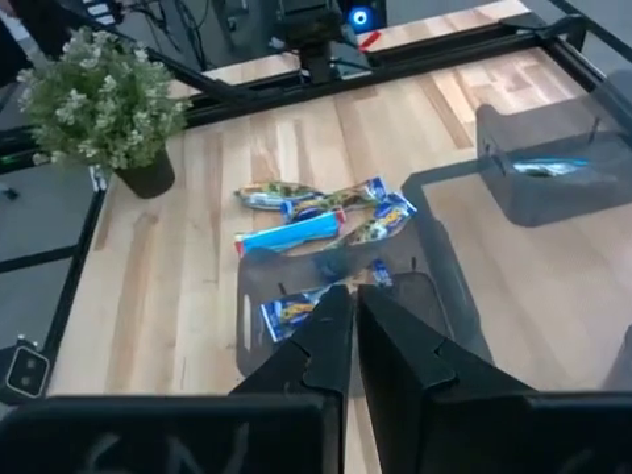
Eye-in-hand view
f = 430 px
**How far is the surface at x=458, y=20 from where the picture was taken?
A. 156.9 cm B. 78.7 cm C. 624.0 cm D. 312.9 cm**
B.

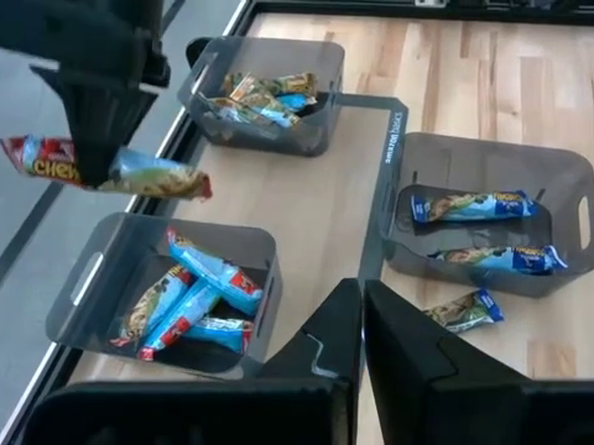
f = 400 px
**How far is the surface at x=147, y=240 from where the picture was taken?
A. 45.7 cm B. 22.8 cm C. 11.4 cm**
A.

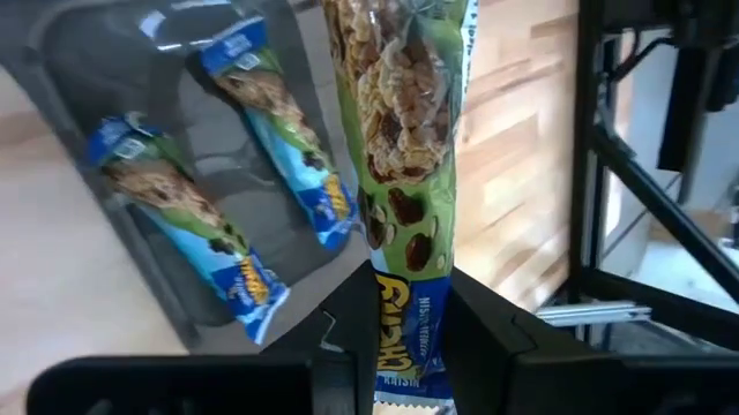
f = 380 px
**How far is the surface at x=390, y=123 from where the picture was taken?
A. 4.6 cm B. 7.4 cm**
B.

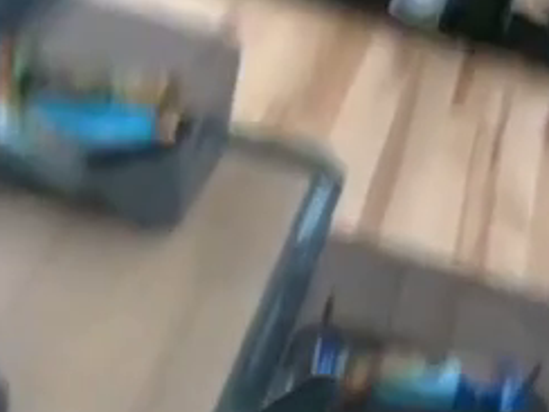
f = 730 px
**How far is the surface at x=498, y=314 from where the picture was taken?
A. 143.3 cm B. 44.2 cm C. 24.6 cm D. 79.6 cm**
B.

